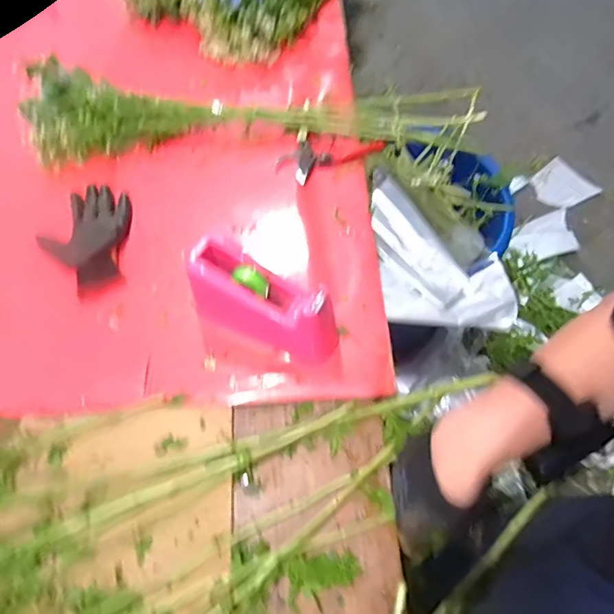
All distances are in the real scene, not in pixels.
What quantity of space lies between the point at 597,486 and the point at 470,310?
72.6cm

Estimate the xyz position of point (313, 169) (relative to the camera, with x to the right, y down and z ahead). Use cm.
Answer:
(1.1, -23.3, 77.2)

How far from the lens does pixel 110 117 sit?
0.782 metres

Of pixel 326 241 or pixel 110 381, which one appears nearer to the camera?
pixel 110 381

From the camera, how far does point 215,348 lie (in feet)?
2.019

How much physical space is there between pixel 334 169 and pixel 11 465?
2.064 feet

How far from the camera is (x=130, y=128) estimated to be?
2.610 ft

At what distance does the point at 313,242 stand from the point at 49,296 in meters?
0.404

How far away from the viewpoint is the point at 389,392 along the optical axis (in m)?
0.582

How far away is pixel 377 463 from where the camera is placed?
0.541 m

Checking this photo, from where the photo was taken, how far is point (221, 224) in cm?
73.2

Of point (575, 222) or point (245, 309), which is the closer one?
point (245, 309)

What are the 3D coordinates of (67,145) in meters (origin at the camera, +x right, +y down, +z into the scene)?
(-0.406, -0.273, 0.770)

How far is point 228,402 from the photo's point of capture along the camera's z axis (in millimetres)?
580

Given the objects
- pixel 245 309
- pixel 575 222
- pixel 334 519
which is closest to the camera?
pixel 334 519

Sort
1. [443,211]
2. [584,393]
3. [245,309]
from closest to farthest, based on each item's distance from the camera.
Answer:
[584,393]
[245,309]
[443,211]

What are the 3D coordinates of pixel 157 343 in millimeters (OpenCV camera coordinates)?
(-206, 50, 627)

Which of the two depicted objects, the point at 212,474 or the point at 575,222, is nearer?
the point at 212,474

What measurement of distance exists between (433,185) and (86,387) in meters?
0.908

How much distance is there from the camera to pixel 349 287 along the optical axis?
2.180 ft

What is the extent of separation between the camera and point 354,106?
2.848 ft

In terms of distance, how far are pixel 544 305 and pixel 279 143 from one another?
3.870 feet

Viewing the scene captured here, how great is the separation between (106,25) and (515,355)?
4.625 feet
